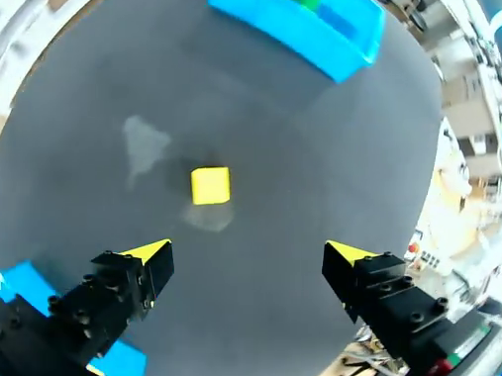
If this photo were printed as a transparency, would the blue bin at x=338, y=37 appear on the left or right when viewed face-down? left
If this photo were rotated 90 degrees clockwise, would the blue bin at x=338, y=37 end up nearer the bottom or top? bottom
